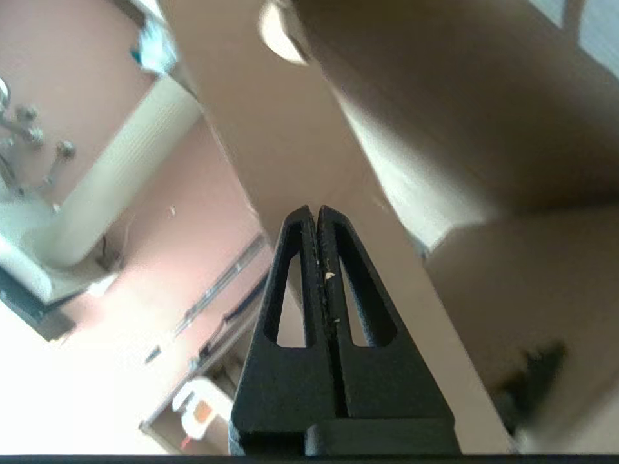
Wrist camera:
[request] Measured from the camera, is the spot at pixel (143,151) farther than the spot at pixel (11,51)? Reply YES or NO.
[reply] NO.
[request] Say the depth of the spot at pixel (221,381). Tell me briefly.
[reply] Estimated at 1.38 m.
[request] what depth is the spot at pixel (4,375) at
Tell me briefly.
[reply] The camera is 1.63 m from the spot at pixel (4,375).
